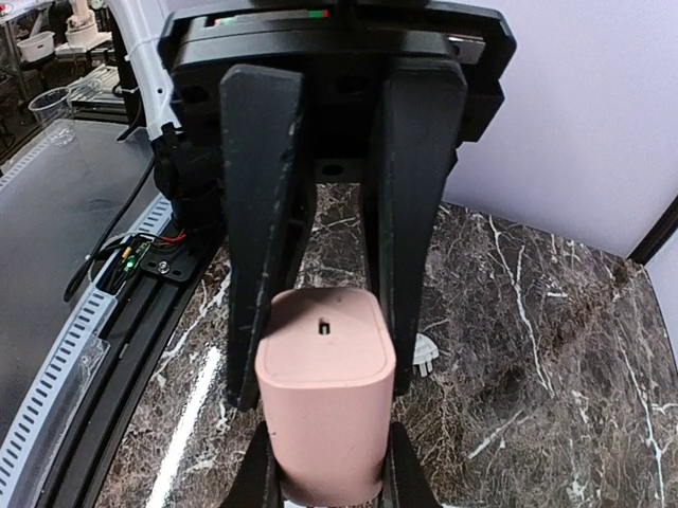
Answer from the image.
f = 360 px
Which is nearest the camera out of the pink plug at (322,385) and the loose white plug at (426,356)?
The pink plug.
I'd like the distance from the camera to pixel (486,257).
47.0 cm.
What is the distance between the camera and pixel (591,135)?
43.3 cm.
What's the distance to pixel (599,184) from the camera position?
48.4 cm.
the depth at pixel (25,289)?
34.8 cm.
